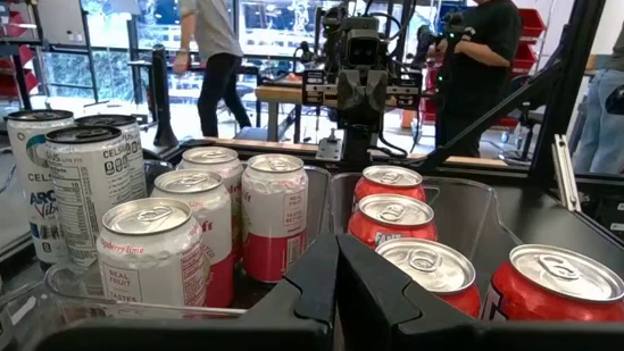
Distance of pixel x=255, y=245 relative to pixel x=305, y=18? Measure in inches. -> 141.5 in
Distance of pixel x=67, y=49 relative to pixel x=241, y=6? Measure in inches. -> 82.0 in
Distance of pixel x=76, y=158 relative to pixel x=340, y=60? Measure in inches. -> 15.0 in
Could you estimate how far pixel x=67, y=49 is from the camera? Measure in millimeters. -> 4067 mm
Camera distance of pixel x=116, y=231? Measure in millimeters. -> 234 mm
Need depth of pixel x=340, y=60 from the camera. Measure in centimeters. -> 55.0 cm
